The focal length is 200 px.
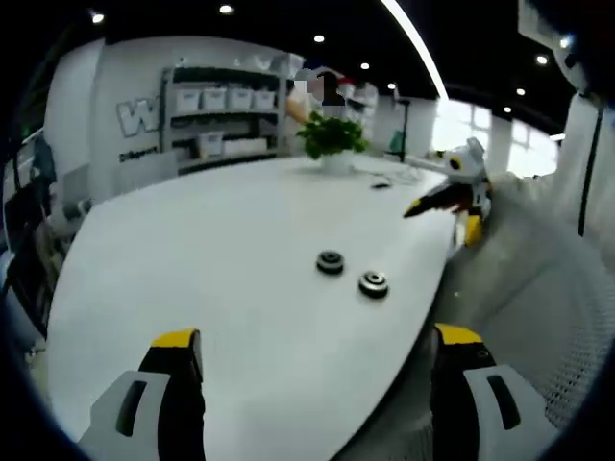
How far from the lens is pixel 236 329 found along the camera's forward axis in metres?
0.196

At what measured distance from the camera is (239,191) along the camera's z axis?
609mm

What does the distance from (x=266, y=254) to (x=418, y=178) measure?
890 mm

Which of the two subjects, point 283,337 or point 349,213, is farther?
point 349,213

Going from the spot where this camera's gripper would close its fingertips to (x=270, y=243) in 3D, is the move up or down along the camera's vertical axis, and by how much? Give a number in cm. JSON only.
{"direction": "up", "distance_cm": 4.5}

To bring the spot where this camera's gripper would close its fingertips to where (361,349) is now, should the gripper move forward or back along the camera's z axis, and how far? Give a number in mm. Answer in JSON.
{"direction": "forward", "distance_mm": 66}

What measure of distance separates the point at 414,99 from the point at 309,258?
550.3 cm

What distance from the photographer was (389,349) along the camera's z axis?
179mm

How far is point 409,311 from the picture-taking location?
222mm

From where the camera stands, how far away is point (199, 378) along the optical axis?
0.211ft

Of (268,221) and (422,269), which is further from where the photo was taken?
(268,221)

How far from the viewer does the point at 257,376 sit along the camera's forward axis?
15.2 cm

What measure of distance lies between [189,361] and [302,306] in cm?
17.9

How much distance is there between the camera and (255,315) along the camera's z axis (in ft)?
0.711

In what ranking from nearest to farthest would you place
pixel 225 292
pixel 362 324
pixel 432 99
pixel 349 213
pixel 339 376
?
pixel 339 376
pixel 362 324
pixel 225 292
pixel 349 213
pixel 432 99

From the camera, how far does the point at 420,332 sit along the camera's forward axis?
0.197 m

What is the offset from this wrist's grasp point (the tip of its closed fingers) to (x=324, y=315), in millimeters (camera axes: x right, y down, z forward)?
(10, 33, 106)

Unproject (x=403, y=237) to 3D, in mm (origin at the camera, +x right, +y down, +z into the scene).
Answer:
(181, 4, 380)

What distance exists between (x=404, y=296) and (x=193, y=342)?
0.249 metres

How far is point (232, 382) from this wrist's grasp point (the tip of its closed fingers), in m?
0.113

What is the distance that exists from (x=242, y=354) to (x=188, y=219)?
388 millimetres

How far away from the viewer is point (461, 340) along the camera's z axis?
2.75 inches

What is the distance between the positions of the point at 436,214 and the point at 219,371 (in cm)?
58.4

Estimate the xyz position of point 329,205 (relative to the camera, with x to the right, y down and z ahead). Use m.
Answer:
(0.042, -0.078, 0.515)

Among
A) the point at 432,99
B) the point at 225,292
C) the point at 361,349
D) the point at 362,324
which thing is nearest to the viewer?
the point at 361,349

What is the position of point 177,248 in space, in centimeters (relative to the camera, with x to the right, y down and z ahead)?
(-25.7, 2.4, 32.6)

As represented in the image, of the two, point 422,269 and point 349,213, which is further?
point 349,213
